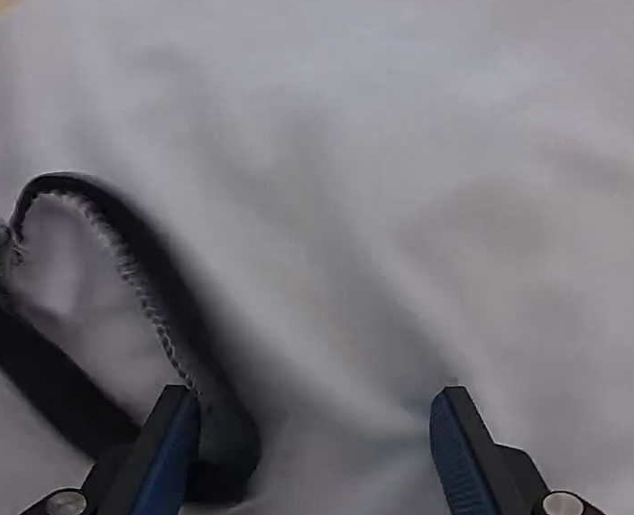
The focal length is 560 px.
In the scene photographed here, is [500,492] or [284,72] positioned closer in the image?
[500,492]

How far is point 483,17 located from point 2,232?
16.9 centimetres

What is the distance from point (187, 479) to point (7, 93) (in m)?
0.14

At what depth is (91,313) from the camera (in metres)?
0.13

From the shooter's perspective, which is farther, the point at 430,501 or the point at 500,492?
the point at 430,501

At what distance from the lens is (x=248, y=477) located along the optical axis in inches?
4.36

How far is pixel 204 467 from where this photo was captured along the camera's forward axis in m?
0.11

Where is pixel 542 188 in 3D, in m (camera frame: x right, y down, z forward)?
(0.063, -0.019, 0.146)

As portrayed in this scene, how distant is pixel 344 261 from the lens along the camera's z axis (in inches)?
5.29

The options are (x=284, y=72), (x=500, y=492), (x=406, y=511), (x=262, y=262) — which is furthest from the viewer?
(x=284, y=72)

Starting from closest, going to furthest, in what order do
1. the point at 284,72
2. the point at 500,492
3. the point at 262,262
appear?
1. the point at 500,492
2. the point at 262,262
3. the point at 284,72

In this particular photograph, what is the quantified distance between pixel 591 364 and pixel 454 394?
1.76 inches

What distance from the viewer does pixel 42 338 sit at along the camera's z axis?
12.2 cm

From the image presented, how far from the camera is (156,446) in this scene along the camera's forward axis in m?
0.09

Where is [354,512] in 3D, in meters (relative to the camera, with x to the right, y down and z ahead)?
(0.008, 0.054, 0.109)

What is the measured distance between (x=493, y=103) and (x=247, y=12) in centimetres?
8.7

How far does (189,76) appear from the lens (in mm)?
162

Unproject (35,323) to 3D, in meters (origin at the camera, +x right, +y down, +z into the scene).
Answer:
(-0.072, 0.017, 0.128)

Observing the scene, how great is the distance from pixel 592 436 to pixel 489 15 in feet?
0.46

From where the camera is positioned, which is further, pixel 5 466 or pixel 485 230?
pixel 485 230

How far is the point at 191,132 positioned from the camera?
6.00 inches

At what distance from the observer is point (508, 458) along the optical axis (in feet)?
0.29

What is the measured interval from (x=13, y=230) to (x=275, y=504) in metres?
0.10
